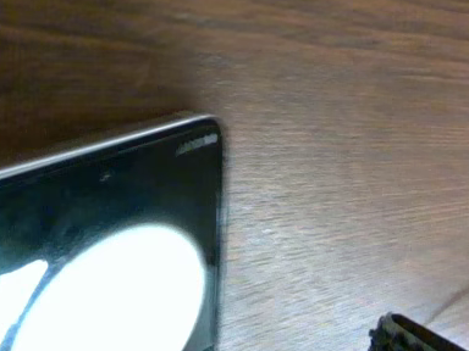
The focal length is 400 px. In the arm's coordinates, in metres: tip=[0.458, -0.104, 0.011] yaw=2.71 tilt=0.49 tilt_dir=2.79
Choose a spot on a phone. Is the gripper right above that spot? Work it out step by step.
Phone: pixel (59, 246)
Spot straight below the gripper: (175, 306)
Offset right in the image: about -0.026 m
Offset up in the image: about 0.028 m
Image right, in the arm's axes = (cos(yaw), sin(yaw)) = (cos(2.71), sin(2.71)) = (-0.908, 0.418)
Image up, in the arm's axes = (-sin(yaw), cos(yaw)) = (-0.418, -0.908)
Move = offset right * image right + offset up * image up = -0.026 * (-0.908, 0.418) + 0.028 * (-0.418, -0.908) = (0.012, -0.036) m
Target = tip + move = (0.458, -0.104) + (0.012, -0.036) = (0.470, -0.140) m
Distance to move = sqrt(0.012^2 + (-0.036)^2) = 0.038 m
Lined up (within 0.02 m)? 0.038 >= 0.02, so no
